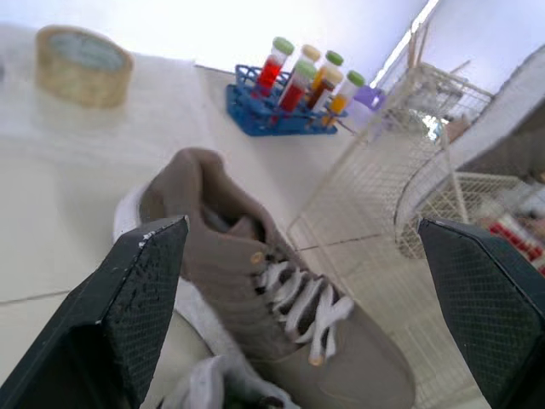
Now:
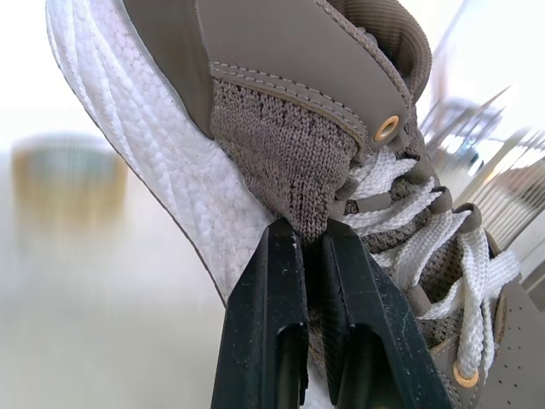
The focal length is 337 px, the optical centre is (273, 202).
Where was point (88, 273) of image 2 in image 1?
[87, 146]
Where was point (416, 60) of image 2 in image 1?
moved
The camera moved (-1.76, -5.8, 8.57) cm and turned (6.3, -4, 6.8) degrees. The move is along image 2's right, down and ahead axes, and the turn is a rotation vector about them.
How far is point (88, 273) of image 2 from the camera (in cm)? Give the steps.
Same point in image 1: (87, 146)
Lens distortion: small
Corrected for the turn = (87, 146) rotated by (-6.3, 4, -6.8) degrees = (115, 205)
Disparity in y = 205 - 273 = -68 px
Pixels from centre = 205 - 202 = 3 px
Depth = (focal length × move down - pixels from centre × move ahead) / disparity = (337 × (-5.8) - 3 × 8.57) / (-68) = (-1954.6 - 25.71) / (-68) = -1980.31 / (-68) = 29.1 cm
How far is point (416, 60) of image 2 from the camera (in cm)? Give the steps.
Same point in image 1: it moved, so can't triangulate
Estimated depth ≈ 9.2 cm
